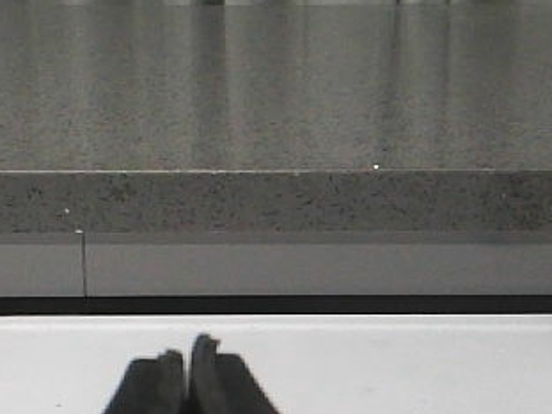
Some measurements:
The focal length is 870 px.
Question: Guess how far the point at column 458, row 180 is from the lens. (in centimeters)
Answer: It's roughly 52.2 cm from the lens.

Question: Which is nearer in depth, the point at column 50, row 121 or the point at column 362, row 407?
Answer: Closer: the point at column 362, row 407

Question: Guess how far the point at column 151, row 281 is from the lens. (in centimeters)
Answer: 54.0 cm or so.

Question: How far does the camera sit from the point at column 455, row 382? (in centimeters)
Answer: Somewhere near 48.7 cm.

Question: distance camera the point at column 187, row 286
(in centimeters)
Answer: Approximately 54.4 cm.

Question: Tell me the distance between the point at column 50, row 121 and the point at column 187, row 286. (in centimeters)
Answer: I'd say 15.7 cm.

